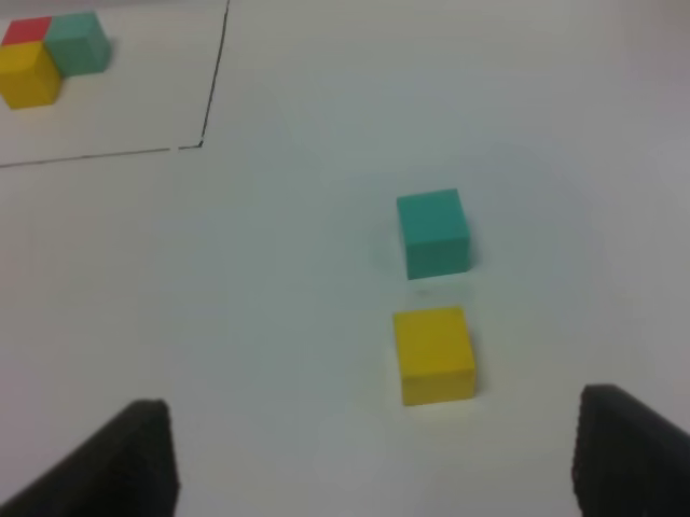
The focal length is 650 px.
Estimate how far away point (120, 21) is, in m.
0.596
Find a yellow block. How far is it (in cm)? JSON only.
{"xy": [29, 75], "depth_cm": 50.2}
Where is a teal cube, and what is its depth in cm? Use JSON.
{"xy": [435, 226], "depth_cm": 38.3}
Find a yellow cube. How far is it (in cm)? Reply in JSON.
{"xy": [435, 349], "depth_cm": 34.0}
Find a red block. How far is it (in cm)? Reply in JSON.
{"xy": [32, 29], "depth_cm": 52.8}
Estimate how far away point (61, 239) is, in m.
0.454
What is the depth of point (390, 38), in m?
0.551
